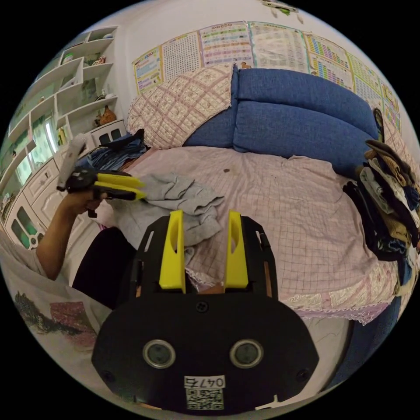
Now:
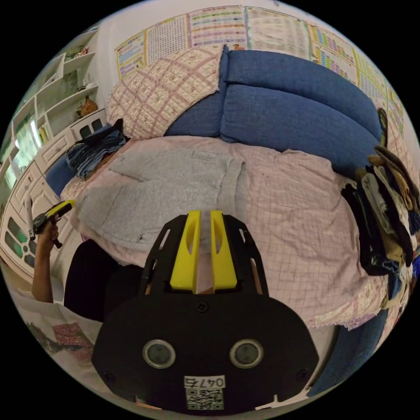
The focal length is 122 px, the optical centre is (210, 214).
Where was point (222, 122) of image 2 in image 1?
[235, 134]
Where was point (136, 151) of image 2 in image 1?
[157, 159]
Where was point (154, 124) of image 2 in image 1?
[174, 135]
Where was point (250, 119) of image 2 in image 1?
[259, 131]
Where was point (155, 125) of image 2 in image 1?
[174, 136]
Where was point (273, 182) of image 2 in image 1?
[281, 181]
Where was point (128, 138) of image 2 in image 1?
[149, 147]
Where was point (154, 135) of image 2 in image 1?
[173, 145]
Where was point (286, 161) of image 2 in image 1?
[292, 165]
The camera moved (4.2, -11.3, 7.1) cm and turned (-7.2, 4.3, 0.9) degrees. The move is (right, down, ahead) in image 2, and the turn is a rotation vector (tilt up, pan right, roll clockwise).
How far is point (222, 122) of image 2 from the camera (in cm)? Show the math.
Match in image 1: (235, 134)
Lens distortion: too large to triangulate
Depth by eye ~ 73.9 cm
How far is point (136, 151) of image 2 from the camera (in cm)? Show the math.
Match in image 1: (157, 159)
Lens distortion: too large to triangulate
Depth by eye ~ 82.8 cm
